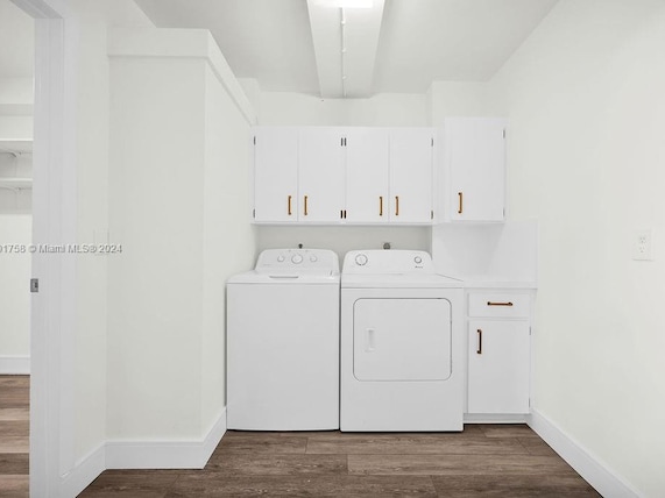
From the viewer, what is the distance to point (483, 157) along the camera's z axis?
2.93 meters

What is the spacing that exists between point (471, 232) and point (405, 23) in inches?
62.6

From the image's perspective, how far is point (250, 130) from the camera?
3067 mm

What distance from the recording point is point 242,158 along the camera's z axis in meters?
2.84

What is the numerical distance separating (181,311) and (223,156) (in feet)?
2.99

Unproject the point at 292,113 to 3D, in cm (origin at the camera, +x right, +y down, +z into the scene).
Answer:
(-33, -115, 345)

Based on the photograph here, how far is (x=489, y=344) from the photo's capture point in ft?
8.37

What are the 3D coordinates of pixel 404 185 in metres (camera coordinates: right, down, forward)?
(0.56, -0.49, 3.11)

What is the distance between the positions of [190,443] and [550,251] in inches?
86.7

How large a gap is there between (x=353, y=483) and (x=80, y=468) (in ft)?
4.03

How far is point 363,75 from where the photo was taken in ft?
9.79

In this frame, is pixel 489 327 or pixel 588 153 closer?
pixel 588 153

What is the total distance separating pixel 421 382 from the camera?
2.43 metres

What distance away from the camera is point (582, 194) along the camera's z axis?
1.99m

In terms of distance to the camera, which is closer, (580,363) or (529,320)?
(580,363)

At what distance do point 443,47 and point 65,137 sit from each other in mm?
2273

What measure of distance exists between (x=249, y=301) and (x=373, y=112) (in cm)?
200

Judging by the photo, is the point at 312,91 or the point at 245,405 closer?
the point at 245,405

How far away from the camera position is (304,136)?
3094mm

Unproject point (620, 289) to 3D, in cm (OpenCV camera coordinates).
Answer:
(124, 17, 172)

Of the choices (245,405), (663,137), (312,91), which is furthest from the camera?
(312,91)

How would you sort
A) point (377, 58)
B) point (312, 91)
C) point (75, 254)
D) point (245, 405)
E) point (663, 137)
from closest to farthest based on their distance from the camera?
point (663, 137) < point (75, 254) < point (245, 405) < point (377, 58) < point (312, 91)

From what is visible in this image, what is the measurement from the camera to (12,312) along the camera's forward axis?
3548 millimetres
